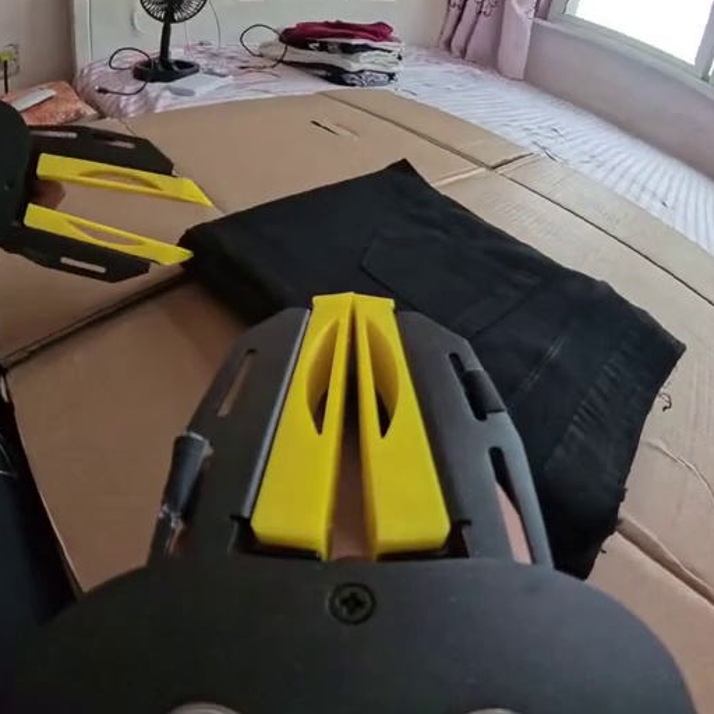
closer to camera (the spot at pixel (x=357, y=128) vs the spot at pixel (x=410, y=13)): the spot at pixel (x=357, y=128)
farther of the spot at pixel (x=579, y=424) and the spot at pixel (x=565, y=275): the spot at pixel (x=565, y=275)
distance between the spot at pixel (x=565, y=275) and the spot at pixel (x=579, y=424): 0.27 m
